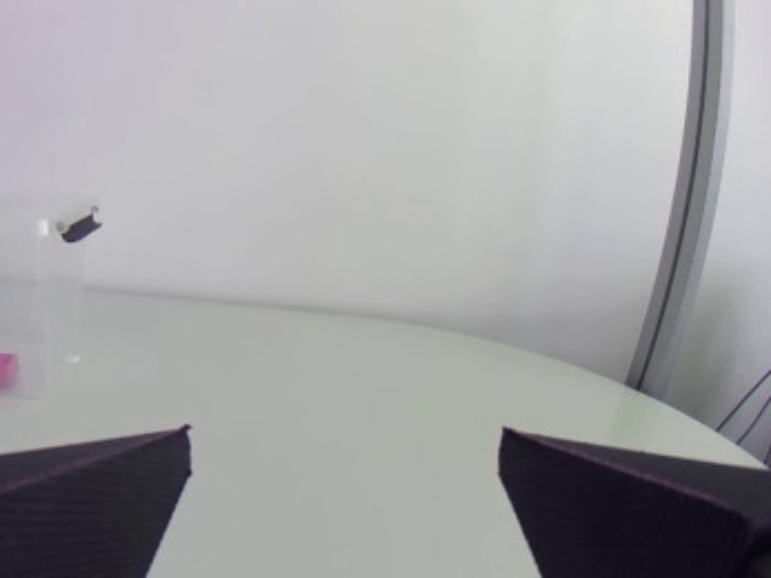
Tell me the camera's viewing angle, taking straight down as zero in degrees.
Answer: Approx. 76 deg.
